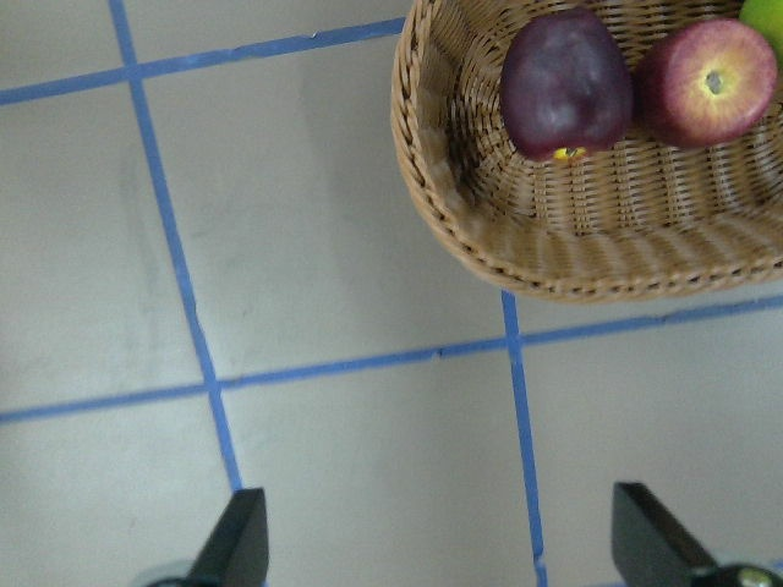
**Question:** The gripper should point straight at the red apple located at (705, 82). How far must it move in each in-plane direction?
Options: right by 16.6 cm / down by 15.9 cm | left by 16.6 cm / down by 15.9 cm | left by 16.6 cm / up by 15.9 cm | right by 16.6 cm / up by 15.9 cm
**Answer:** right by 16.6 cm / up by 15.9 cm

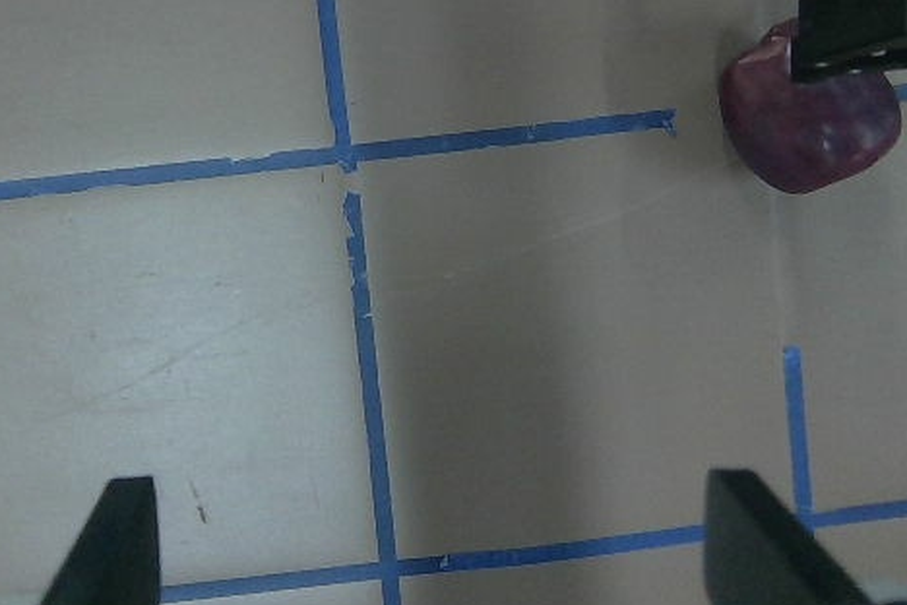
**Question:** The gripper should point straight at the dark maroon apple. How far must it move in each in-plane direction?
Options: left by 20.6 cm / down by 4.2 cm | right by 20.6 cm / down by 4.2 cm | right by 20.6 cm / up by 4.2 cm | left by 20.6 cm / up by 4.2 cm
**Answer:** right by 20.6 cm / up by 4.2 cm

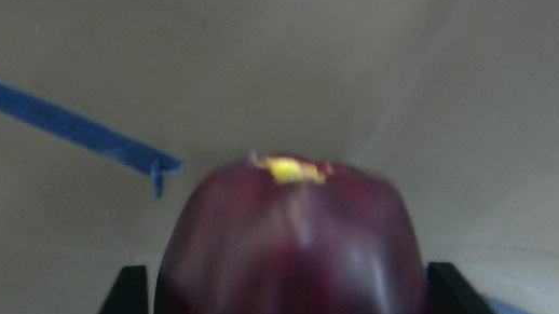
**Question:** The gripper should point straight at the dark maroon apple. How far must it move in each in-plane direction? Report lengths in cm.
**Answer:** right by 0.1 cm / up by 1.3 cm

